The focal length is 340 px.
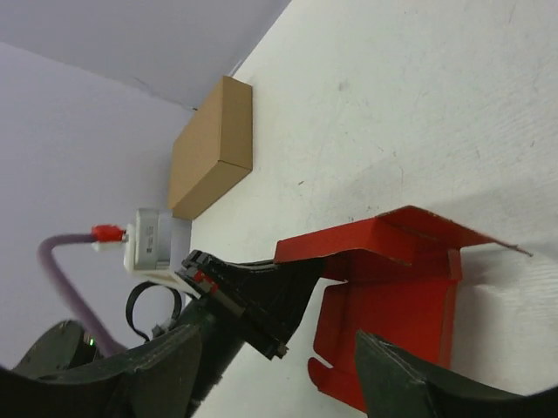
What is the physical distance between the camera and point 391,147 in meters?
0.327

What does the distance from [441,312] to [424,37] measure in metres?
0.250

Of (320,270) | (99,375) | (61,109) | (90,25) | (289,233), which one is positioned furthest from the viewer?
(61,109)

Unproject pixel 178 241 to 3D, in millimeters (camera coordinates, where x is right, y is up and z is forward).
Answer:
(-220, -75, 763)

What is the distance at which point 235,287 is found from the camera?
267 mm

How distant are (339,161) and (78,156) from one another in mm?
591

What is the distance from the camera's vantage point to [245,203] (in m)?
0.567

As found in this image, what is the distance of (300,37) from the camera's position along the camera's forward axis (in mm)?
527

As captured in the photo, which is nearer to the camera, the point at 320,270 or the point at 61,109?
the point at 320,270

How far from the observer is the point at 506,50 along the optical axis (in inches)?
9.93

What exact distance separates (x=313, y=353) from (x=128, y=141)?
0.648 m

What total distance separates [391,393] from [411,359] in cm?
1.1

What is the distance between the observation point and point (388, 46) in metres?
0.360

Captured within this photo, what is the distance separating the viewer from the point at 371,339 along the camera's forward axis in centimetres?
11.5

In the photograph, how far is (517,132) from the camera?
23.4cm

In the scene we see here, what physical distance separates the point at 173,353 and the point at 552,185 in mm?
237

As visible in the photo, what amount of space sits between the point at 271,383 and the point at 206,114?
0.465m

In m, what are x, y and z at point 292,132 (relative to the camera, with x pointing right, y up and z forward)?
(0.022, 0.106, 0.487)

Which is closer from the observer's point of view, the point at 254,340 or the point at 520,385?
the point at 520,385

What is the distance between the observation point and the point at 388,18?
0.368m

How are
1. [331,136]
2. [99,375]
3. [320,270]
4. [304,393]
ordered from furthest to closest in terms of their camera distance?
[331,136], [304,393], [320,270], [99,375]

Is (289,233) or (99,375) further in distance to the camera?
(289,233)

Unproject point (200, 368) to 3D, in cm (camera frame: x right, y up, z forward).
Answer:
(-5.6, -11.8, 24.9)
